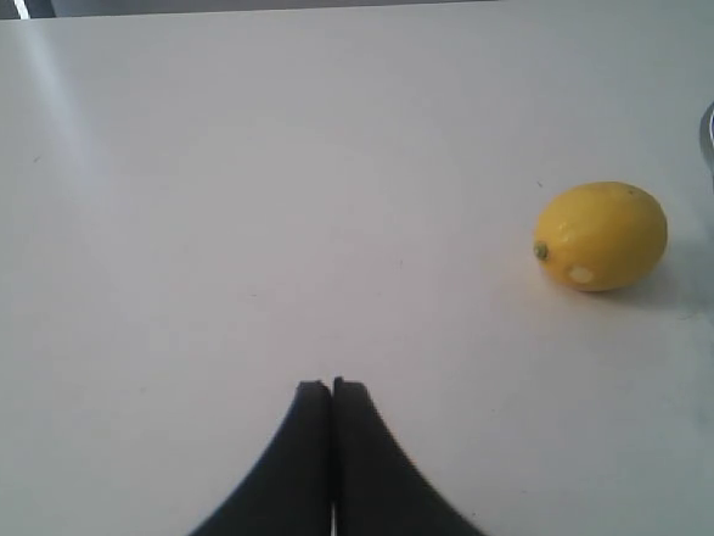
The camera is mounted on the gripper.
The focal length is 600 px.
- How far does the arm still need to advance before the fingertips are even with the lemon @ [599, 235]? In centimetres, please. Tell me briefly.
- For the fingertips to be even with the lemon @ [599, 235], the arm must advance 17.2 centimeters.
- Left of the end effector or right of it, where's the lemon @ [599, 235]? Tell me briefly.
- Measured against the claw, the lemon @ [599, 235] lies right.
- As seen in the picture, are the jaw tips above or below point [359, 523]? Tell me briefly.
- The jaw tips appear above point [359, 523] in the picture.
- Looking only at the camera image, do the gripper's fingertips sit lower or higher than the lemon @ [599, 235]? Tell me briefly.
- The gripper's fingertips are lower in the camera image.
